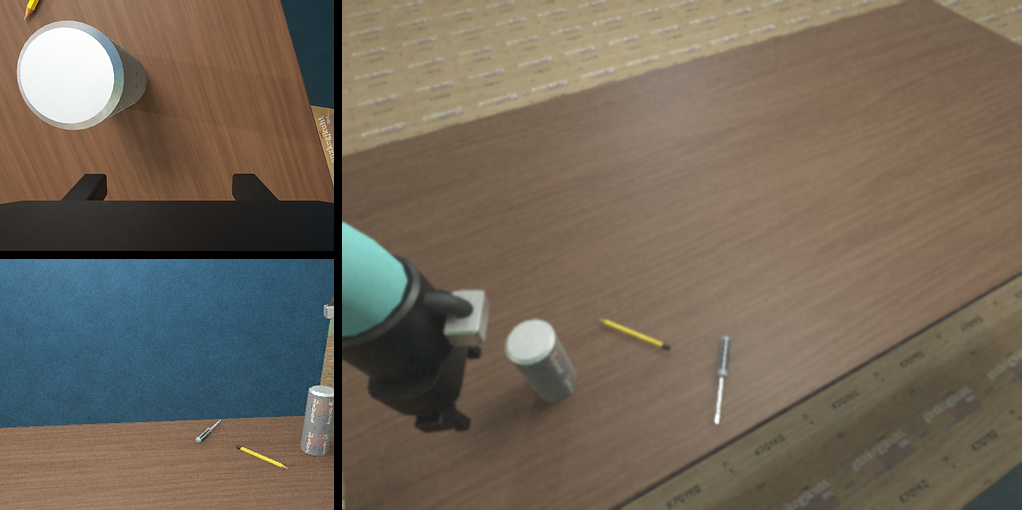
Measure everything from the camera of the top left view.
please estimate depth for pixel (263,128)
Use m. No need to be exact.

About 0.26 m.

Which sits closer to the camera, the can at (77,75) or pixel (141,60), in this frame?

The can at (77,75) is closest.

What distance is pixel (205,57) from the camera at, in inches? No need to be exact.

It's 10 in away.

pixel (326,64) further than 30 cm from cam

yep

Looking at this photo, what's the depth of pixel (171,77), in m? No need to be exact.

I'd say 0.26 m.

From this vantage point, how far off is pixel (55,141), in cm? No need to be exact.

That's 27 cm.

